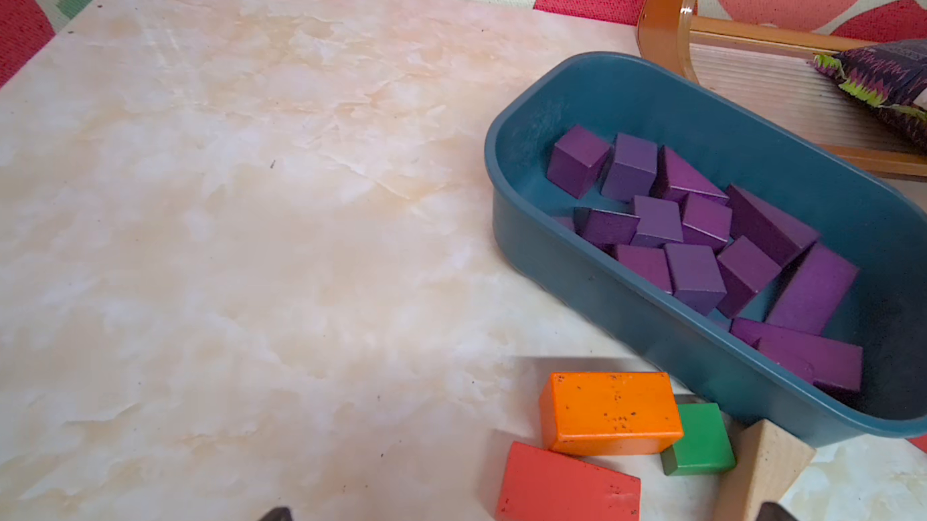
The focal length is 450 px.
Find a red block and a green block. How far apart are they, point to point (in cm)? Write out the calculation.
Red block: pixel (564, 498), depth: about 19.2 cm
Green block: pixel (703, 453), depth: about 21.1 cm
Gap in the image plane: about 6.8 cm
Depth gap = 21.1 - 19.2 = 1.9 cm
Distance = sqrt(gap in the image plane^2 + depth gap^2) = sqrt(6.8^2 + 1.9^2) = 7.1 cm
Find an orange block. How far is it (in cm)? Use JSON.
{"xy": [604, 411], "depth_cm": 20.3}
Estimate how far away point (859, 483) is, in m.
0.231
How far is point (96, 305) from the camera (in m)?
0.222
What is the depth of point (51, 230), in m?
0.241
